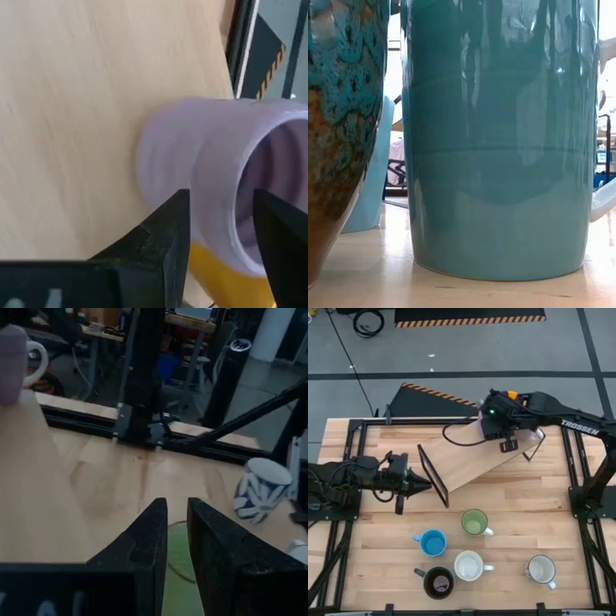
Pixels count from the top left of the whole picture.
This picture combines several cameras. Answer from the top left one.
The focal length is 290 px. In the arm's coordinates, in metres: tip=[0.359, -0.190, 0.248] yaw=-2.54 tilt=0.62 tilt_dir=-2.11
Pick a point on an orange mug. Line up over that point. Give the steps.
Orange mug: pixel (209, 265)
Where the gripper would land: (126, 161)
Gap right in the image ≈ 0.051 m
Gap up in the image ≈ -0.079 m
Image right, in the arm's axes = (cos(yaw), sin(yaw)) = (cos(-2.54), sin(-2.54)) = (-0.824, -0.566)
Image up, in the arm's axes = (-sin(yaw), cos(yaw)) = (0.566, -0.824)
Move = gap right * image right + gap up * image up = 0.051 * (-0.824, -0.566) + (-0.079) * (0.566, -0.824) = (-0.087, 0.036) m
New position = tip + move = (0.359, -0.190) + (-0.087, 0.036) = (0.272, -0.154) m
Length of the move = sqrt((-0.087)^2 + 0.036^2) = 0.094 m
Lined up before moving (within 0.02 m)? 0.094 >= 0.02, so no
